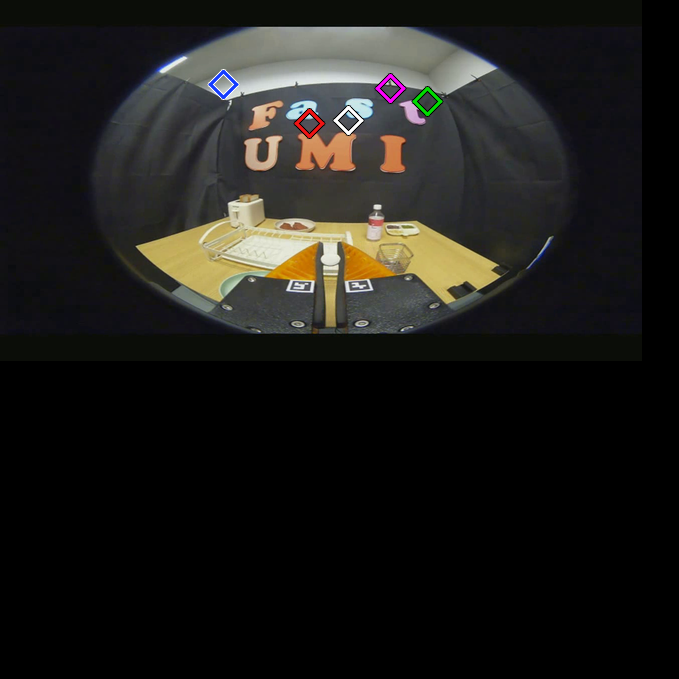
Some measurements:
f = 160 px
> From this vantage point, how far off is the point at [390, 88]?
The point at [390, 88] sits about 91.7cm away.
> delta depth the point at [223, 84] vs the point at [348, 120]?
Approximately 31.4cm.
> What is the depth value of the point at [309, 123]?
The camera is 98.0cm from the point at [309, 123].
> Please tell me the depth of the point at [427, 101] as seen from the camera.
Somewhere near 87.2cm.
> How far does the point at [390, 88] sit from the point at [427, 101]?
I get 29.1cm.
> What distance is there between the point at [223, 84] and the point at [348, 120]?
It's about 162.9cm.
